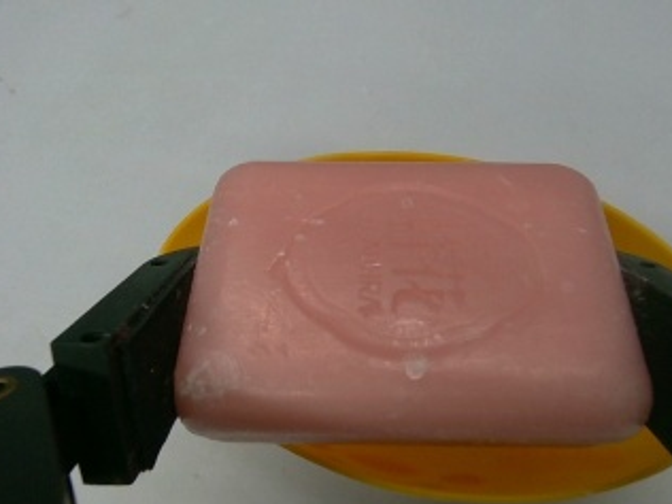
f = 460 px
**Question:** Give me the longest visible dimension of the pink soap bar at 409,307. [cm] Roughly is fine. Don't use digits.
**Answer:** seven centimetres

**Question:** The pink soap bar at 409,307: how wide, in cm? Roughly is fine. Don't use digits.
**Answer:** five centimetres

**Question:** Depth reading at the pink soap bar at 409,307, in cm? Roughly is fine. Don't use digits.
**Answer:** seven centimetres

